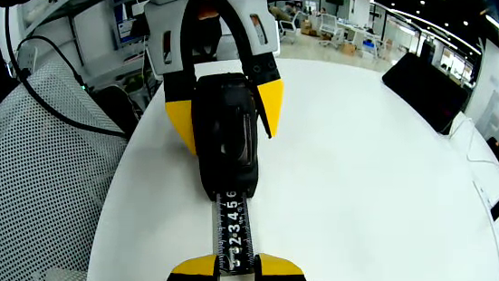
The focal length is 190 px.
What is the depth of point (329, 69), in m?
0.388
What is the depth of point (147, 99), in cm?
121.3
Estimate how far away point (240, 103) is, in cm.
12.4
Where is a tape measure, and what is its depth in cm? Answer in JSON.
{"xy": [234, 233], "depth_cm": 12.8}
